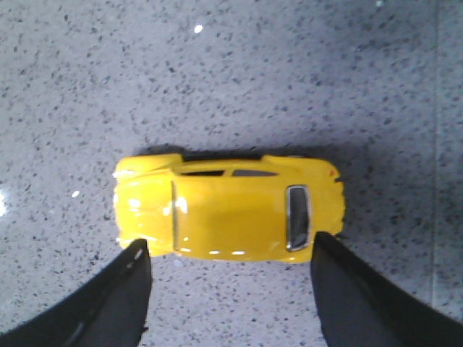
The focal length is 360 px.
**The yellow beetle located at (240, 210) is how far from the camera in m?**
Looks like 0.136m.

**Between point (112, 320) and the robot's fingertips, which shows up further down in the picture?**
In the picture, point (112, 320) appears further down.

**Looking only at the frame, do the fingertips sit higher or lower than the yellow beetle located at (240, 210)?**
In the frame, the fingertips appear lower than the yellow beetle located at (240, 210).

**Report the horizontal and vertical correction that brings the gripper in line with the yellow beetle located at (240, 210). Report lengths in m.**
0.001m right and 0.007m up in the gripper frame.

